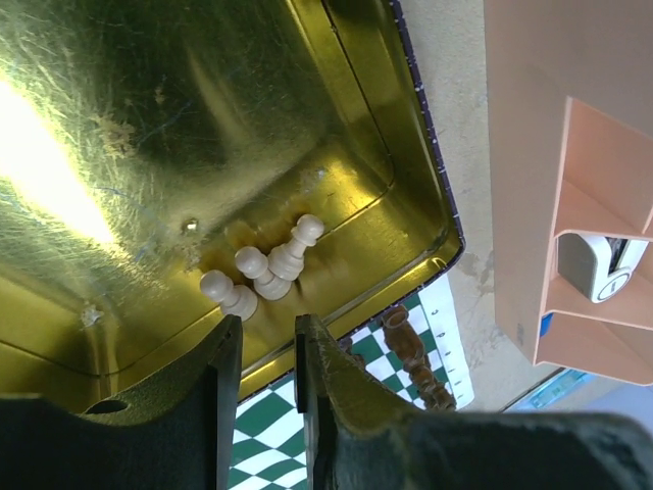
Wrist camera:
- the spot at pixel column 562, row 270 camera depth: 0.26 metres
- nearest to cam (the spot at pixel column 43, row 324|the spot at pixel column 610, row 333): the spot at pixel column 43, row 324
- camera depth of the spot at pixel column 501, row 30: 0.16 metres
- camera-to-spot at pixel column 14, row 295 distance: 0.15 metres
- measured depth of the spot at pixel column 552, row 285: 0.27 metres
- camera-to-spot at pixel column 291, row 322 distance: 0.18 metres
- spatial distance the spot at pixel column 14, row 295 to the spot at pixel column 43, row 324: 0.02 metres
